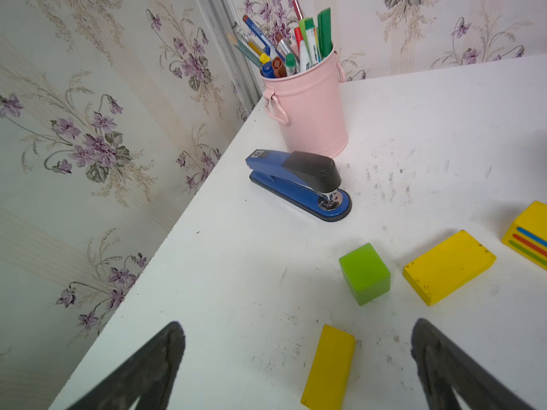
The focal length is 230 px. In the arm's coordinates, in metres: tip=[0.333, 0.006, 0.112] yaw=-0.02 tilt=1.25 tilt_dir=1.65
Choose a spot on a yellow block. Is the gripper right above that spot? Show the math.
Yellow block: pixel (329, 366)
Where the gripper would land: (336, 373)
Offset right in the picture ≈ -0.004 m
Offset up in the picture ≈ 0.004 m
Picture right, in the arm's axes = (cos(yaw), sin(yaw)) = (cos(-0.02), sin(-0.02)) = (1.000, -0.020)
Picture up, in the arm's axes = (-sin(yaw), cos(yaw)) = (0.020, 1.000)
Move = offset right × picture right + offset up × picture up = -0.004 × (1.000, -0.020) + 0.004 × (0.020, 1.000) = (-0.004, 0.004) m
Goal = tip + move = (0.333, 0.006) + (-0.004, 0.004) = (0.329, 0.010) m
Distance to move = √((-0.004)² + 0.004²) = 0.006 m
Lined up (within 0.02 m)? 0.006 < 0.02, so yes
